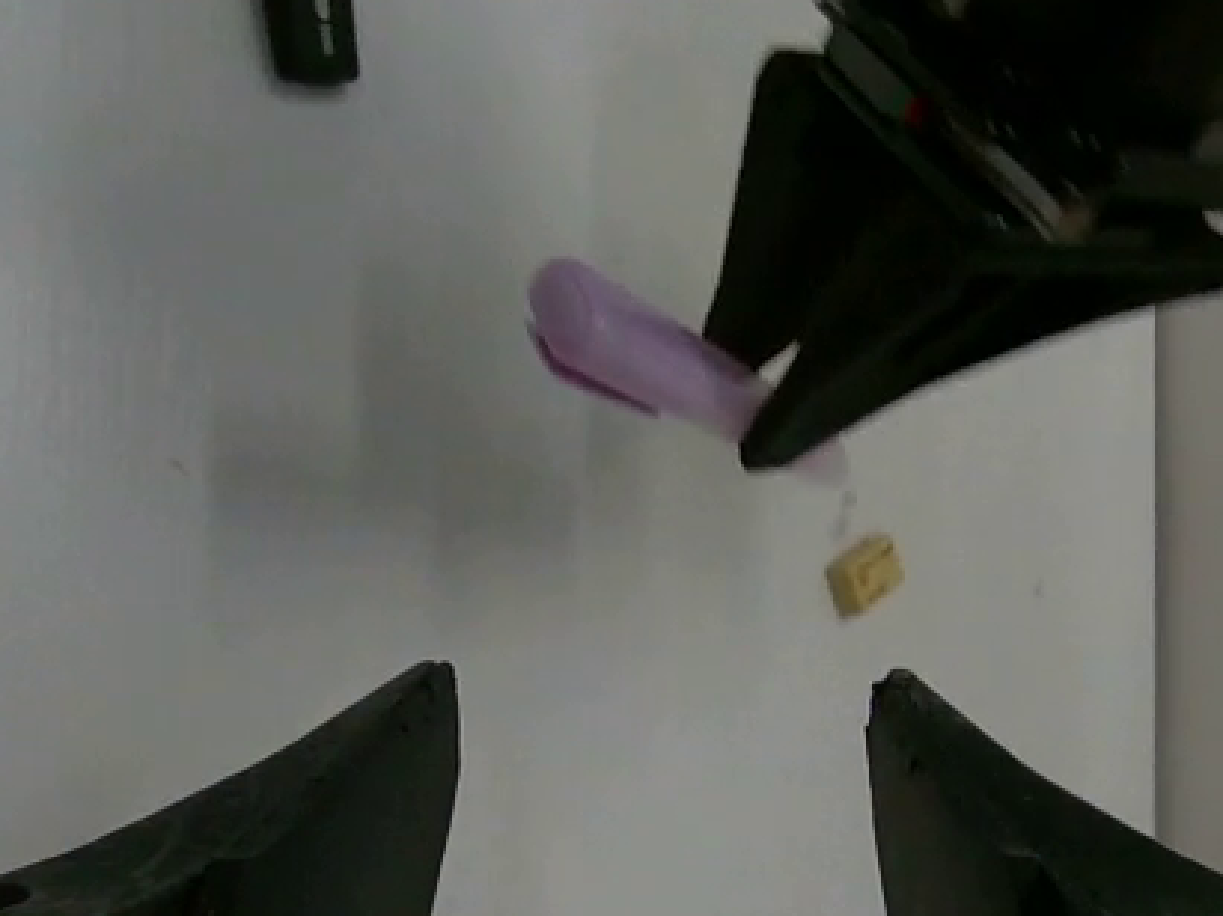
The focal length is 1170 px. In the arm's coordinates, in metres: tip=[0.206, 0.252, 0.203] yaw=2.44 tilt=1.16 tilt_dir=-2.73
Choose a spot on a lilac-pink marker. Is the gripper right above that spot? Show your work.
Lilac-pink marker: at (602, 340)
Where the gripper would land: (122, 669)
Gap right in the image ≈ 0.037 m
Gap up in the image ≈ 0.064 m
Image right, in the arm's axes = (cos(yaw), sin(yaw)) = (cos(2.44), sin(2.44)) = (-0.764, 0.645)
Image up, in the arm's axes = (-sin(yaw), cos(yaw)) = (-0.645, -0.764)
Move = gap right × image right + gap up × image up = 0.037 × (-0.764, 0.645) + 0.064 × (-0.645, -0.764) = (-0.070, -0.025) m
Goal = tip + move = (0.206, 0.252) + (-0.070, -0.025) = (0.136, 0.227) m
Length of the move = √((-0.070)² + (-0.025)²) = 0.074 m
Lined up (within 0.02 m)? 0.074 ≥ 0.02, so no
